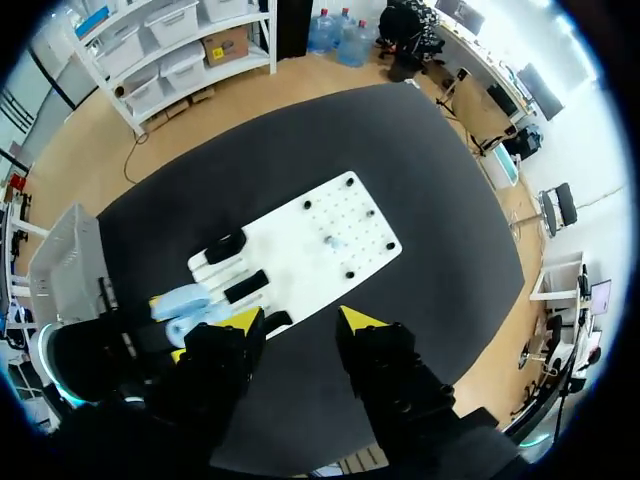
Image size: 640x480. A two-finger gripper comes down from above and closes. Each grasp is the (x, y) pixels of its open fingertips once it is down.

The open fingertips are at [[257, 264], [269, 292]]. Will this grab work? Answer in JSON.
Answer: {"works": true}

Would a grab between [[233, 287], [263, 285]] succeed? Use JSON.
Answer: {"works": false, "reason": "too_narrow"}

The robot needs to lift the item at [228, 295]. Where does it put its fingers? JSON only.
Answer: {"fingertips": [[241, 273], [256, 300]]}

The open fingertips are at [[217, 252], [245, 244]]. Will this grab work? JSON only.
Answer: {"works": false, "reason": "too_narrow"}

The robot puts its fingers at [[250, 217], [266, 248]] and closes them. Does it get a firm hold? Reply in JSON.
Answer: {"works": false, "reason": "slips"}

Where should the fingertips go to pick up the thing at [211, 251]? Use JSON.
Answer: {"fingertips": [[222, 235], [236, 264]]}

